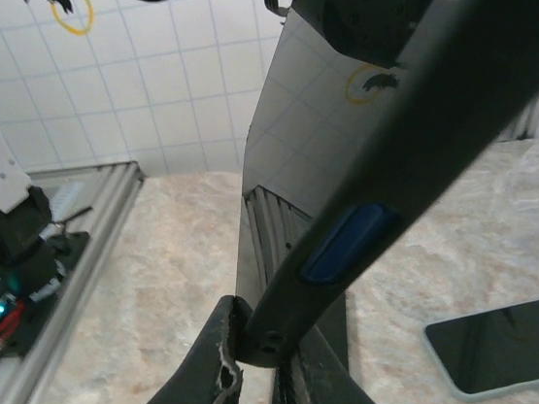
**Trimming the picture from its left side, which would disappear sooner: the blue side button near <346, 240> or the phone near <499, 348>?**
the blue side button

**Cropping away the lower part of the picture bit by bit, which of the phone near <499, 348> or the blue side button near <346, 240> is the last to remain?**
the blue side button

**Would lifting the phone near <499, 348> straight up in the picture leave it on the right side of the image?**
yes

